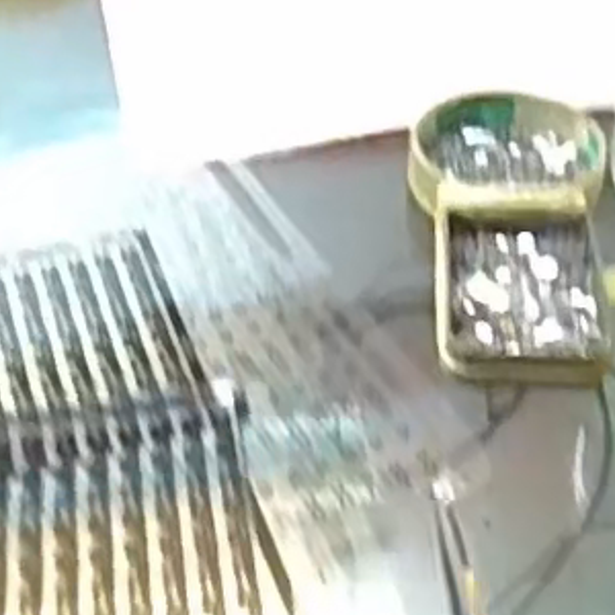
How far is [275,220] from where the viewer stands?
489 millimetres

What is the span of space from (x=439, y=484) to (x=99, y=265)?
0.164 meters

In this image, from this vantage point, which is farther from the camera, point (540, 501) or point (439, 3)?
point (439, 3)

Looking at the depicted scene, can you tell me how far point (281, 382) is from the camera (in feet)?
1.363

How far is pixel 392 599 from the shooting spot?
1.144ft

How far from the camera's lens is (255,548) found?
0.361 m

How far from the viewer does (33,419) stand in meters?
0.401

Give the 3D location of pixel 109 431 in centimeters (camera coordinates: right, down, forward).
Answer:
(-6.5, 4.1, 39.6)

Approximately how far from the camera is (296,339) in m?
0.432

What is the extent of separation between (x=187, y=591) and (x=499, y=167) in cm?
24.1

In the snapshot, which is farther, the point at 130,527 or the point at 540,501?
the point at 540,501

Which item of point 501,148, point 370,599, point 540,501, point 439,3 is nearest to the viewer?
point 370,599

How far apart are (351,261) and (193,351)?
101 millimetres

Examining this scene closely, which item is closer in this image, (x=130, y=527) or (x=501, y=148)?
(x=130, y=527)

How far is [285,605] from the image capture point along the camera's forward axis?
1.132 feet

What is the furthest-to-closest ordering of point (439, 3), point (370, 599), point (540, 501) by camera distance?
point (439, 3) → point (540, 501) → point (370, 599)

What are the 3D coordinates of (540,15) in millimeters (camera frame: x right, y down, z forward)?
(124, -156, 636)

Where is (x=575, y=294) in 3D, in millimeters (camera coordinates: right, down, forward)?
(99, -5, 441)

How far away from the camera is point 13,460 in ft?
1.267

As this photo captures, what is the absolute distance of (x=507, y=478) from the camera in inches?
22.99

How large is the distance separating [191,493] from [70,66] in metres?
0.449

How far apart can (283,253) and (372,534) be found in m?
0.142

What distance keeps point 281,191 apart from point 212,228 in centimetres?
4.6
